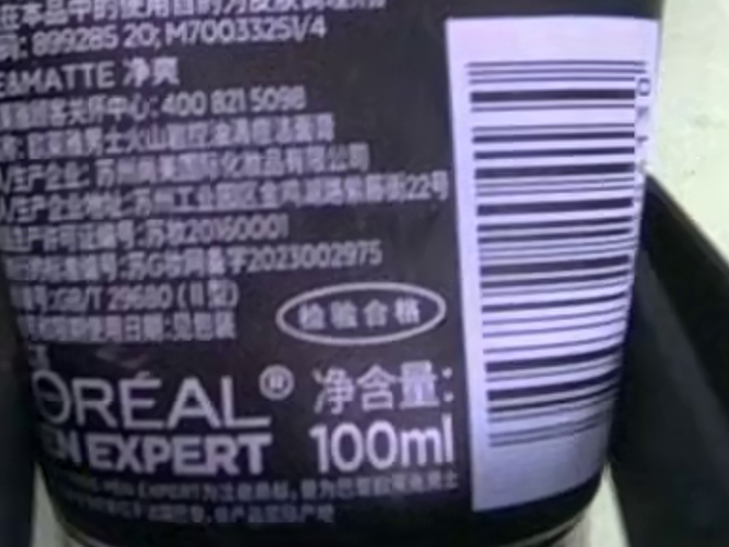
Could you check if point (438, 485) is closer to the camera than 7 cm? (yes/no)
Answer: No
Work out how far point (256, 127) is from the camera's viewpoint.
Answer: About 8.2 cm
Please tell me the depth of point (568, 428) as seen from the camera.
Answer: About 9.4 cm
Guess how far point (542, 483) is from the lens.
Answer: About 9.3 cm
